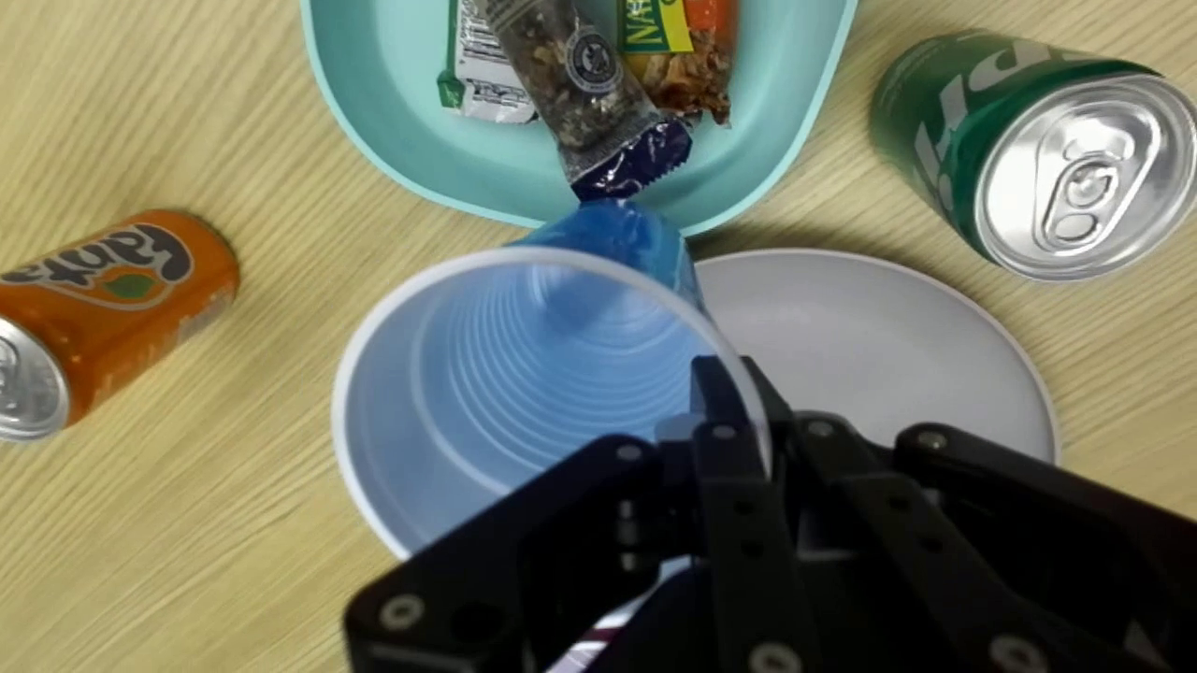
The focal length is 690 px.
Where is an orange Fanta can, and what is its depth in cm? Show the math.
Location: (109, 300)
Edge pixels: (71, 244), (131, 380)
Size in the image = √((131 - 71)² + (380 - 244)²) = 149 px
Physical size ≈ 5.8 cm
Distance from the camera = focal length × physical size / size in the image = 690 × 5.8 / 149 = 26.9 cm
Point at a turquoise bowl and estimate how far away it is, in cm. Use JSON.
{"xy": [480, 166], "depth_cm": 28.4}
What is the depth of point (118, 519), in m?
0.40
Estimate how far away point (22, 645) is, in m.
0.47
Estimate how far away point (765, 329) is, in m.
0.31
